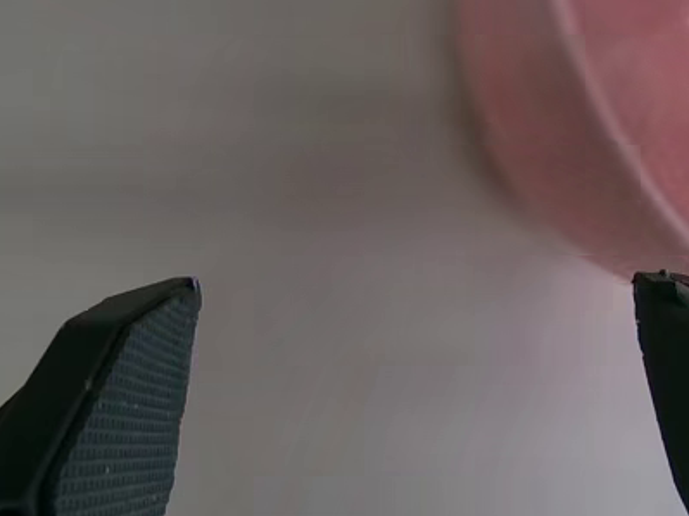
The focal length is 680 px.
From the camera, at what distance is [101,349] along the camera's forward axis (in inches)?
2.85

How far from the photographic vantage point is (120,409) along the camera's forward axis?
72 millimetres

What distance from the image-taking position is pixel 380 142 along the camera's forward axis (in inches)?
6.16

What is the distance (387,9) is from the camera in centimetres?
16.3

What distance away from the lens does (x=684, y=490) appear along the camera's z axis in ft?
0.283

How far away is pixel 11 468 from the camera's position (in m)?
0.060

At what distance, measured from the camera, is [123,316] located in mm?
80

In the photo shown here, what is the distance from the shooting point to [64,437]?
2.50 inches

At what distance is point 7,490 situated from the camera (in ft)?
0.192
